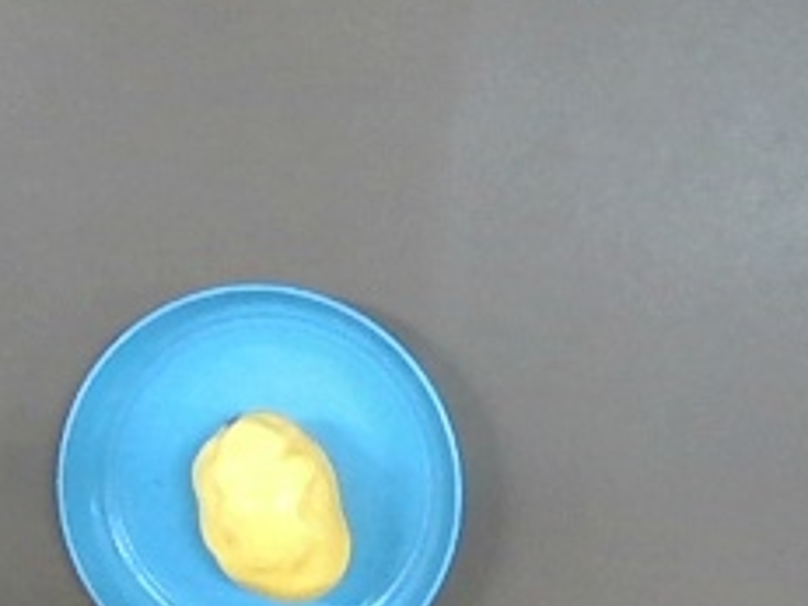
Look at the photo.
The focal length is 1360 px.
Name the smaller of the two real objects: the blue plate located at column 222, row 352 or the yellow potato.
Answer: the yellow potato
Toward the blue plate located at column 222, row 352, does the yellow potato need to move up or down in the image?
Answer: up
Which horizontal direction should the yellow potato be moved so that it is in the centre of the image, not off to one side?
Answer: right
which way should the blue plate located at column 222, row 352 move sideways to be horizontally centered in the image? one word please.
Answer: right
